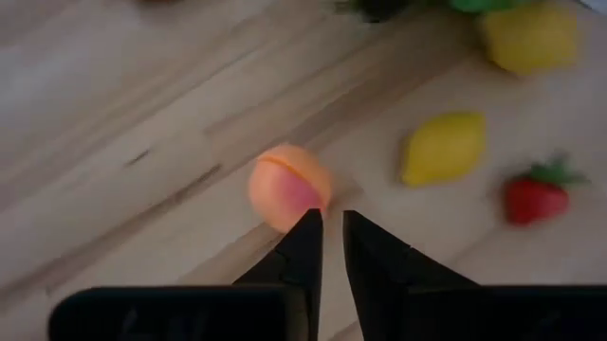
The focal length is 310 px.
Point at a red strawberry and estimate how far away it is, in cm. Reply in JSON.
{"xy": [536, 197], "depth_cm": 19.9}
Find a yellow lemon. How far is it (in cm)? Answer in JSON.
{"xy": [529, 31], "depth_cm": 19.4}
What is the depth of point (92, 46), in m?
0.23
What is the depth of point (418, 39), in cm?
23.5
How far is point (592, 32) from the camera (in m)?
0.24
